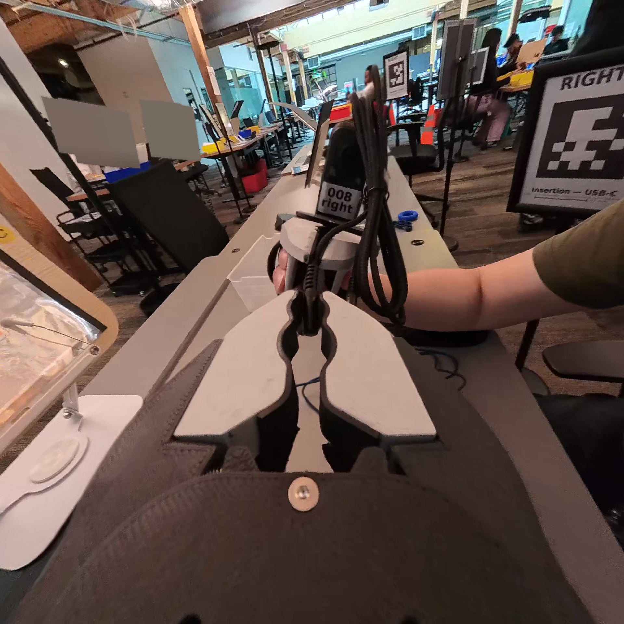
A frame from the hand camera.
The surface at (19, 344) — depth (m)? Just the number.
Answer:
0.313
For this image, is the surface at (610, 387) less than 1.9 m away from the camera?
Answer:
Yes.
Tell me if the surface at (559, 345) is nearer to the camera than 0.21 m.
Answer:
No.
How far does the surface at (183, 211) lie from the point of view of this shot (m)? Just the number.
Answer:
1.097
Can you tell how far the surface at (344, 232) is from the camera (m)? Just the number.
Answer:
0.212
